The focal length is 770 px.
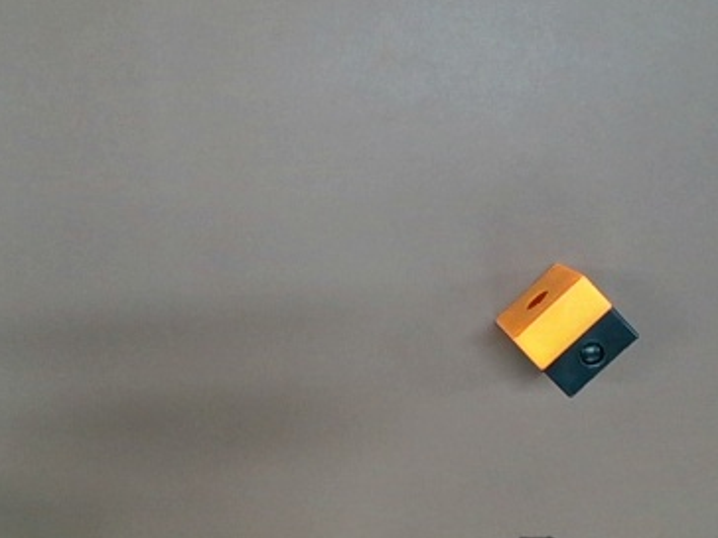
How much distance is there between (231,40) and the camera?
0.613 m

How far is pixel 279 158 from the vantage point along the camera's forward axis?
2.058ft

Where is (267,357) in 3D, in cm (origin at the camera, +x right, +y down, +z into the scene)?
(-7.8, 7.6, 65.1)

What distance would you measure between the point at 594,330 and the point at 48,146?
1.507 feet

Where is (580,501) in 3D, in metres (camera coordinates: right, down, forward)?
(0.196, 0.206, 0.675)

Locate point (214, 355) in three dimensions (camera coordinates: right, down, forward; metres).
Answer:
(-0.124, 0.074, 0.650)

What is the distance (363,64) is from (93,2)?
22.2cm

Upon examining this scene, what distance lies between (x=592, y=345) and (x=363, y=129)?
248 millimetres

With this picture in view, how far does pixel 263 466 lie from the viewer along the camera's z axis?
0.665m

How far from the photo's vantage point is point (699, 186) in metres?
0.637

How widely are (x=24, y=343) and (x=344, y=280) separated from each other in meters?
0.279

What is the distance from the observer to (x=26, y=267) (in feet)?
2.086

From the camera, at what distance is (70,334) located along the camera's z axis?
0.644 meters

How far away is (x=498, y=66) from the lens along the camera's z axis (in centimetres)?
62.0

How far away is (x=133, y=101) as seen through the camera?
61.8 centimetres

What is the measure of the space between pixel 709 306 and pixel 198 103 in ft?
1.512

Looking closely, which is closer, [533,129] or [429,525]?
[533,129]

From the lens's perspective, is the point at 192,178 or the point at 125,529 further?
the point at 125,529

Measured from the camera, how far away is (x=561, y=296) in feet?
1.890

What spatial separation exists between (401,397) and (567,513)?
7.21 inches

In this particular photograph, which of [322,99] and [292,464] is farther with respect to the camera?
[292,464]
